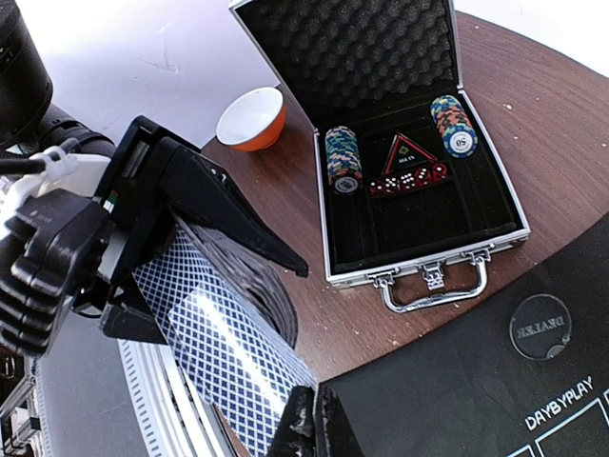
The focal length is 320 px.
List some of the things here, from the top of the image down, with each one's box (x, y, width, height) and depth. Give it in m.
orange bowl: [216, 88, 70, 64]; 0.495 m
poker chip: [430, 95, 49, 63]; 0.327 m
poker chip: [325, 126, 38, 68]; 0.358 m
red black triangular plaque: [383, 133, 55, 42]; 0.369 m
red dice: [433, 164, 15, 19]; 0.331 m
red dice: [415, 167, 18, 21]; 0.336 m
red dice: [400, 172, 16, 18]; 0.341 m
red dice: [384, 177, 17, 17]; 0.347 m
red dice: [370, 180, 15, 16]; 0.354 m
black poker mat: [323, 215, 286, 242]; 0.241 m
clear dealer button: [510, 294, 62, 66]; 0.231 m

